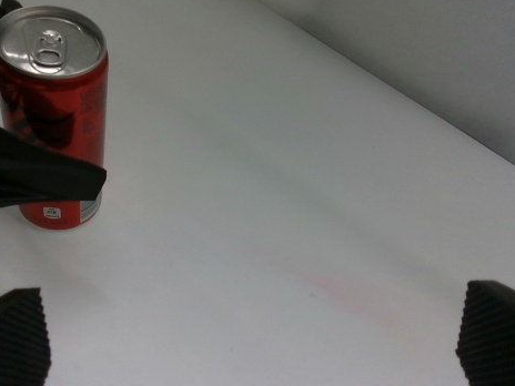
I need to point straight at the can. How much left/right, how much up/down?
left 3.7 inches, then up 2.0 inches
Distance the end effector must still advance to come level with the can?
5.6 inches
